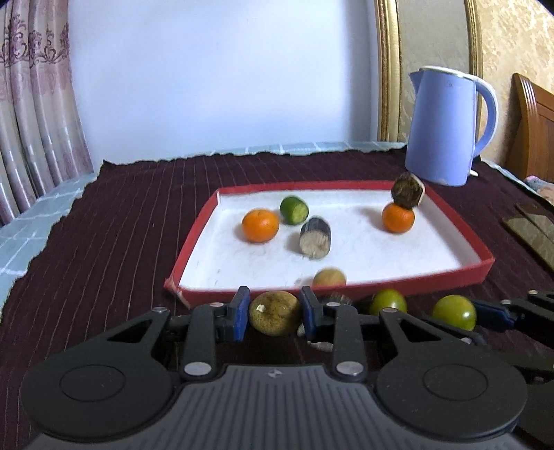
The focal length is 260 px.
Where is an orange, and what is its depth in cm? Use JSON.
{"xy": [260, 224], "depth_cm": 28.4}
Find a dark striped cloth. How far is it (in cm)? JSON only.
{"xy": [100, 271], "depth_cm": 26.5}
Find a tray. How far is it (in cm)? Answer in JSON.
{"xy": [441, 253], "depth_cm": 25.8}
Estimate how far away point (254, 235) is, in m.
0.286
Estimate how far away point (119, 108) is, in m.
0.802
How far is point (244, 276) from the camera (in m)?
0.255
